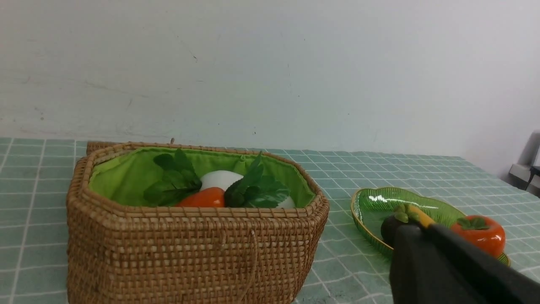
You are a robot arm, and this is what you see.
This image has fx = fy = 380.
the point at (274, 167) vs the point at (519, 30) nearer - the point at (274, 167)
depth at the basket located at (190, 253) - 358 mm
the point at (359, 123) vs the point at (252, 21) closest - the point at (252, 21)
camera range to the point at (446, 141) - 1164 mm
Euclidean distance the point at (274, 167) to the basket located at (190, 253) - 192 mm
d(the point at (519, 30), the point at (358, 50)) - 533 mm
